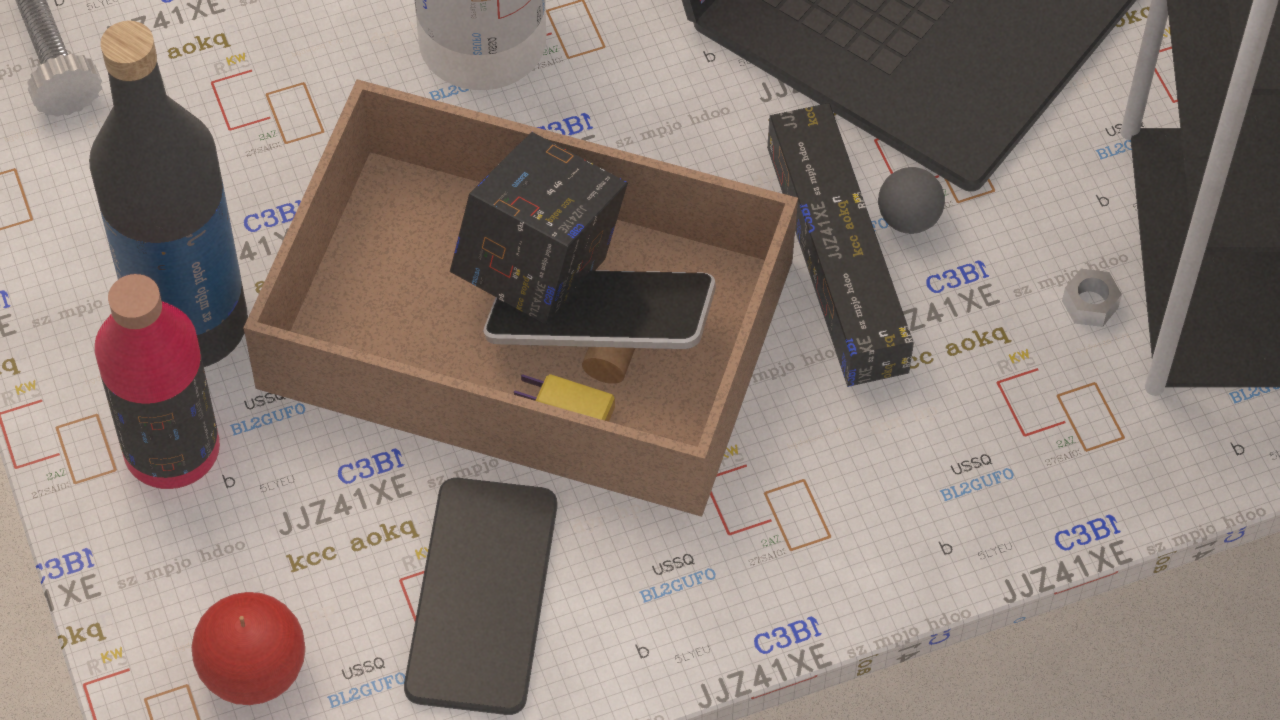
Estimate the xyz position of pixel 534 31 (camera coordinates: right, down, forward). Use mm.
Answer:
(-71, -221, 2118)

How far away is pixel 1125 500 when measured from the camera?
1.981 meters

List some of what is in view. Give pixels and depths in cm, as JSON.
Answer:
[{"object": "box", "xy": [537, 226], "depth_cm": 195.8}]

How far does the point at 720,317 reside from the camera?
6.711 feet

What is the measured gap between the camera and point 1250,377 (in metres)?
2.022

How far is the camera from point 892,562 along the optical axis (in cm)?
195.8

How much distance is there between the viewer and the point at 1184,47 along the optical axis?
1.957 m

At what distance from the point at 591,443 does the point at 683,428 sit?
0.087 m

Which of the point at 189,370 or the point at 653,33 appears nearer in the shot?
the point at 189,370

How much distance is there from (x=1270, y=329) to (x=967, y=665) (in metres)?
0.885

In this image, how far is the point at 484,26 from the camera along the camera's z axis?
2.080 m

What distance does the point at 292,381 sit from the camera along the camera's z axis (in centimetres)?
199.5

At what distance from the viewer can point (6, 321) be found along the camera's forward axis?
6.708ft

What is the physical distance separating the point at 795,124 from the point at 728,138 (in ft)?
0.199

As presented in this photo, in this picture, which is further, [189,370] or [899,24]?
[899,24]

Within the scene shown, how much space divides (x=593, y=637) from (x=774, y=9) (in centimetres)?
48.7

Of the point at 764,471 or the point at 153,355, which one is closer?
the point at 153,355

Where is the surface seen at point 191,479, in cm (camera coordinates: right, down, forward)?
(-28.2, 7.5, 197.9)
